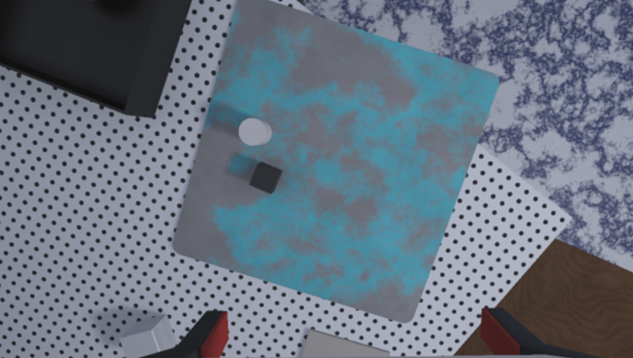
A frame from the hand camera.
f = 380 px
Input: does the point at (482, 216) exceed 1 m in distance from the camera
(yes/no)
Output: No.
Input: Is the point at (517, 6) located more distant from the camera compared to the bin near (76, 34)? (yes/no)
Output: Yes.
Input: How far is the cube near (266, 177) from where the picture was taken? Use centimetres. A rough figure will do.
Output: The camera sees the cube near (266, 177) at a depth of 44 cm.
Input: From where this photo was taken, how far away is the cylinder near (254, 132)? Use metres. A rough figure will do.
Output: Looking through the camera, the cylinder near (254, 132) is about 0.42 m away.
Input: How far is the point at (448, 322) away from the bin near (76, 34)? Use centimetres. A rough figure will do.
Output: As the crow flies, the point at (448, 322) to the bin near (76, 34) is 58 cm.
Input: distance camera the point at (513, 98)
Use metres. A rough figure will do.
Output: The distance from the camera to the point at (513, 98) is 1.05 m.
